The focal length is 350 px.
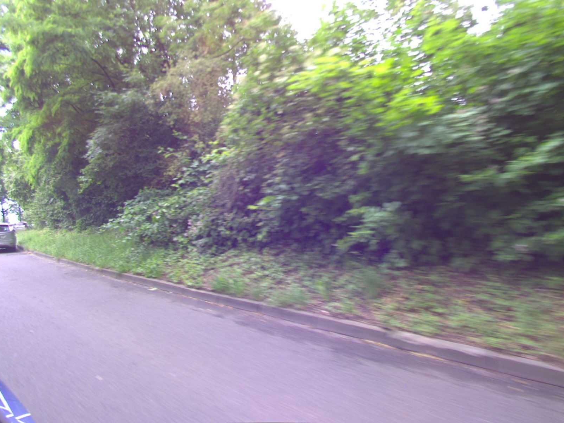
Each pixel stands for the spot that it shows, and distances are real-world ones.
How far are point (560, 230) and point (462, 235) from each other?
3.56ft

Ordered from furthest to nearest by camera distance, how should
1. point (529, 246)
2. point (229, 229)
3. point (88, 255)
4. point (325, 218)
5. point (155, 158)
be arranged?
1. point (155, 158)
2. point (88, 255)
3. point (229, 229)
4. point (325, 218)
5. point (529, 246)

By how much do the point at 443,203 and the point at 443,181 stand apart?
0.43 metres

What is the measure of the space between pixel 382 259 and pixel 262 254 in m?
2.53

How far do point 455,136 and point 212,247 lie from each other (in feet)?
18.4

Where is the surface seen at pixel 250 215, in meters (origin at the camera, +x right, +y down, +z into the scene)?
(-0.71, 0.09, 7.99)

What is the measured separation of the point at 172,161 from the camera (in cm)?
1179

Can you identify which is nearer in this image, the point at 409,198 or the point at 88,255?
the point at 409,198

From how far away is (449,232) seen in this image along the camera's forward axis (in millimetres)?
5519

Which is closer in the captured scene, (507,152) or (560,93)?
(560,93)

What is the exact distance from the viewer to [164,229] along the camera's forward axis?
922 cm

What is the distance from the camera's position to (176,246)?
907 cm

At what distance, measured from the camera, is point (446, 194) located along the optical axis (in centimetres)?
521

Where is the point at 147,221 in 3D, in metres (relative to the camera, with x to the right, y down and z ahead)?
(-3.92, 0.29, 10.15)

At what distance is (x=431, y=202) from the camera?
5.40 metres

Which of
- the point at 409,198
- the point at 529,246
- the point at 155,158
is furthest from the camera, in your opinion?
the point at 155,158

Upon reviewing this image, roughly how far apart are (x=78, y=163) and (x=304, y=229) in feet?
48.6

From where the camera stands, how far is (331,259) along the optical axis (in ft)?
20.1

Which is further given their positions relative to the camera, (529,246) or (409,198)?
(409,198)

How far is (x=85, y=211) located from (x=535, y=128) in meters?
18.9

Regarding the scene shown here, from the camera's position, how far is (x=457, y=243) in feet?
17.3

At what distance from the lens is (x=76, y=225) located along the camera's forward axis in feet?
63.3

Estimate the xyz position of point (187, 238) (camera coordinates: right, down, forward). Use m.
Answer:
(-2.42, 0.68, 8.94)
